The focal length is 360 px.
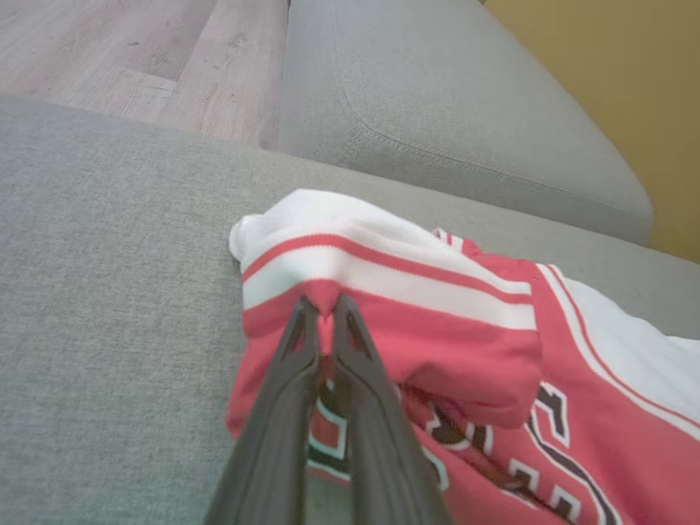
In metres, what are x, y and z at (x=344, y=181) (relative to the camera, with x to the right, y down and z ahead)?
(-0.004, -0.058, 0.260)

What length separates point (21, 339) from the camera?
4.50 inches

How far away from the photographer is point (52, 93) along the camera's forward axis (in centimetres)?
71.7

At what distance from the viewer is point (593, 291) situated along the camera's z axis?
0.25 m

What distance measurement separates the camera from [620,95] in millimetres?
725

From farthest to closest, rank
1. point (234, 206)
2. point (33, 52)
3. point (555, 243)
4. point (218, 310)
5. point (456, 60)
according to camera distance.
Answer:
point (33, 52) → point (456, 60) → point (555, 243) → point (234, 206) → point (218, 310)

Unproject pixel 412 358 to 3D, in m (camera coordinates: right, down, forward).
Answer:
(0.019, 0.029, 0.107)

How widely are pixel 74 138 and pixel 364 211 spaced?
0.18 m

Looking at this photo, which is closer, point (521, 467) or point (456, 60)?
point (521, 467)

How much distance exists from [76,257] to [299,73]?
0.57 meters

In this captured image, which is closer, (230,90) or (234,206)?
(234,206)

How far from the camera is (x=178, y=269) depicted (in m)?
0.15

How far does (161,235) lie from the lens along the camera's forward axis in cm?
16.5

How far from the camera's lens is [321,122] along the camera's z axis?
0.45 m

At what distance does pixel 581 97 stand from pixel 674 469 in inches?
34.85

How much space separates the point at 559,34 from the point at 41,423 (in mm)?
1179

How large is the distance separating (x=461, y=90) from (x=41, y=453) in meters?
0.56

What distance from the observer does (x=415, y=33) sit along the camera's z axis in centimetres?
59.7

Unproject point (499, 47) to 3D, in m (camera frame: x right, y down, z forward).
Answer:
(0.302, -0.435, 0.749)

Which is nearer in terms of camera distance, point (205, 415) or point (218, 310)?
point (205, 415)

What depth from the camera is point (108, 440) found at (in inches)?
4.16

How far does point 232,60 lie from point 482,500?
1254 millimetres

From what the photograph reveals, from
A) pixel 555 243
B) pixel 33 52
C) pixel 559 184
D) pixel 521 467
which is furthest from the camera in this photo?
pixel 33 52
